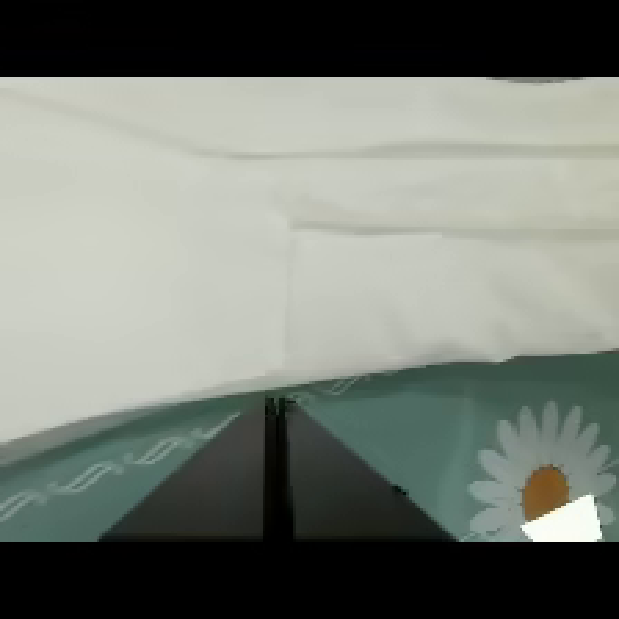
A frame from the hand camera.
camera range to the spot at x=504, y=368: 0.408 m
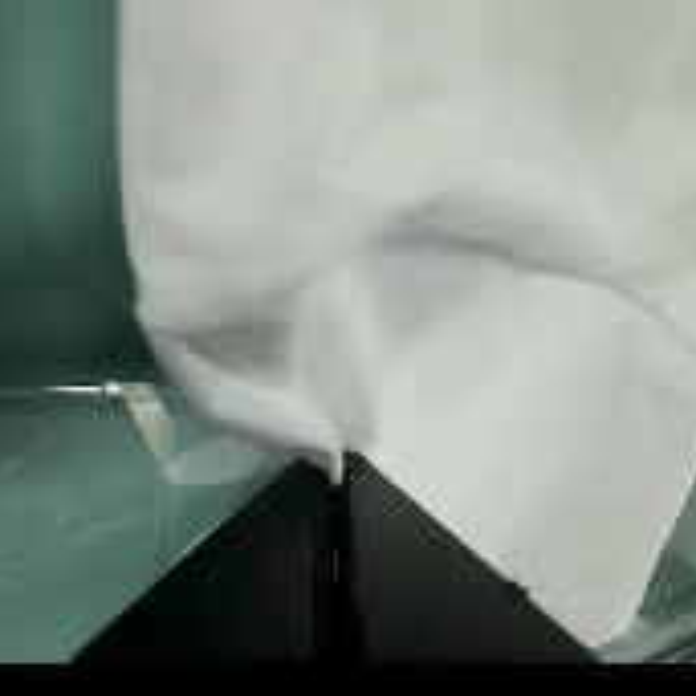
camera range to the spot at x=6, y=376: 0.137 m
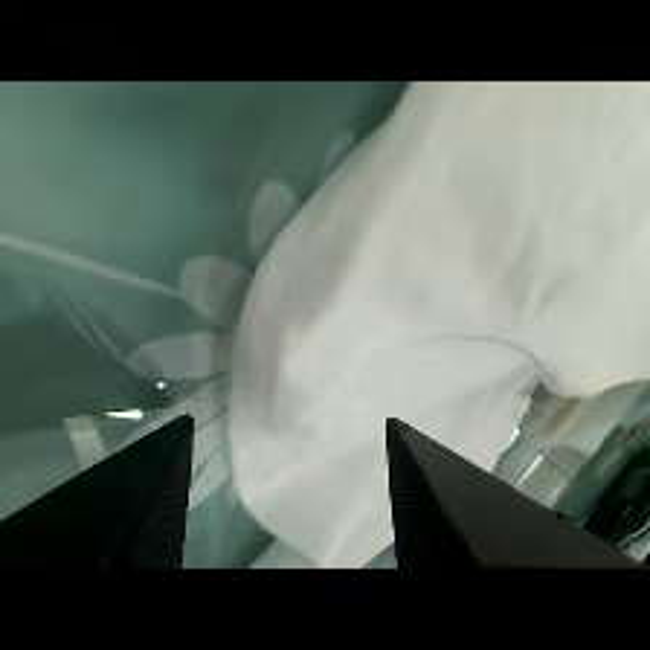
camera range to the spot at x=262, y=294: 0.170 m
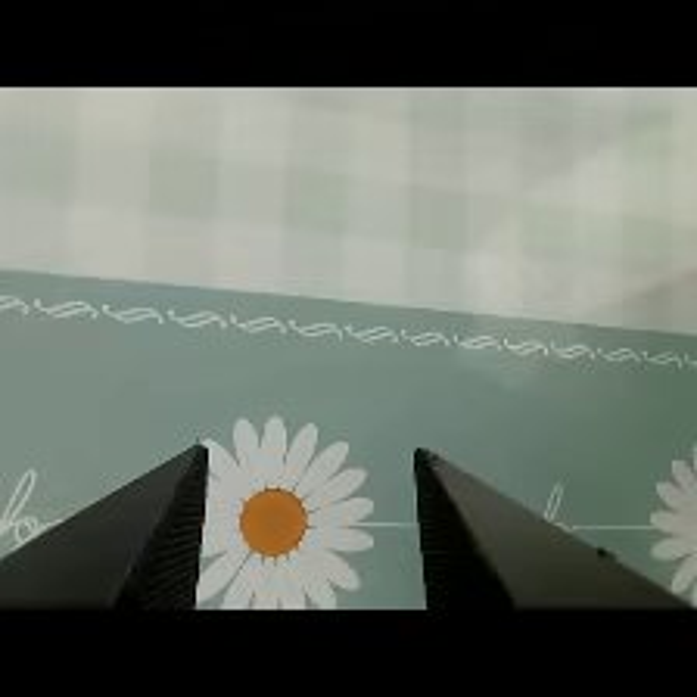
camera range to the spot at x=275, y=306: 0.425 m
